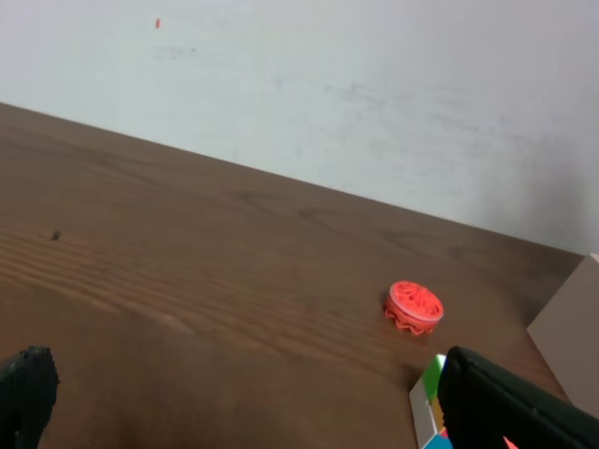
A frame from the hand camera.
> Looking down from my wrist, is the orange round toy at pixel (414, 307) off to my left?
No
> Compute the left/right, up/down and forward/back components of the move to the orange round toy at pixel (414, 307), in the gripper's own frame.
6.4 inches to the right, 6.4 inches down, 9.2 inches forward
